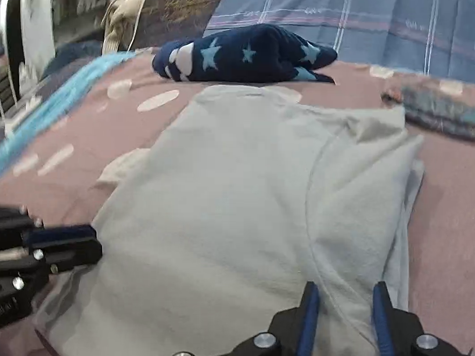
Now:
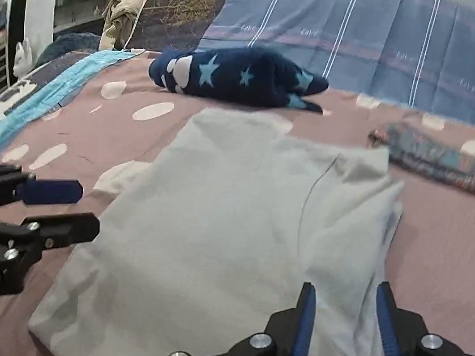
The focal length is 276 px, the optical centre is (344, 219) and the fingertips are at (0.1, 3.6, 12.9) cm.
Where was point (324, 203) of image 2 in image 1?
[334, 165]
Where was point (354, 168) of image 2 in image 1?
[367, 128]
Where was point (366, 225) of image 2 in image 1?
[383, 185]
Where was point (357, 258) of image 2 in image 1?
[374, 222]
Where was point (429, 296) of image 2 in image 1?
[459, 262]
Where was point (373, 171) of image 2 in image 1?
[388, 127]
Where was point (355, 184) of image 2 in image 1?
[368, 143]
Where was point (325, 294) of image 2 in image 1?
[339, 266]
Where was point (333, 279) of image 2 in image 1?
[348, 247]
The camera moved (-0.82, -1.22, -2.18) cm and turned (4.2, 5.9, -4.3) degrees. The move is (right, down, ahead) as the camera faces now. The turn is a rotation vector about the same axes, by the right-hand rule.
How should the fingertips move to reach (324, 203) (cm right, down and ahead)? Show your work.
In image 1: (334, 165)
Lens distortion: small
Without the rotation = (334, 165) rotated by (-4.2, -5.9, 4.3) degrees = (309, 184)
Shift in y = 184 − 203 = -19 px
Pixels from centre = 184 − 219 = -35 px
Depth = (focal length × move down − pixels from centre × move ahead) / shift = (276 × (-1.22) − (-35) × (-2.18)) / (-19) = (-336.72 − 76.3) / (-19) = -413.02 / (-19) = 21.7 cm
Right of the camera = (x − centre x) × depth / focal length = (324 − 344) × 21.7 / 276 = -1.6 cm
Down from the camera = (y − centre y) × depth / focal length = (203 − 219) × 21.7 / 276 = -1.3 cm
Offset = (right, down, depth) − fingertips = (-1.6, -1.3, 21.7) − (0.1, 3.6, 12.9) = (-1.7, -4.9, 8.8) cm
Between the fingers? no
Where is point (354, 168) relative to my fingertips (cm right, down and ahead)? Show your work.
In image 1: (367, 128)
Lens distortion: too large to triangulate
Depth by eye ≈ 25.4 cm
Right of the camera = (x − centre x) × depth / focal length = (354 − 344) × 25.4 / 276 = 0.9 cm
Down from the camera = (y − centre y) × depth / focal length = (168 − 219) × 25.4 / 276 = -4.7 cm
Offset = (right, down, depth) − fingertips = (0.9, -4.7, 25.4) − (0.1, 3.6, 12.9) = (0.8, -8.3, 12.5) cm
Between the fingers? no
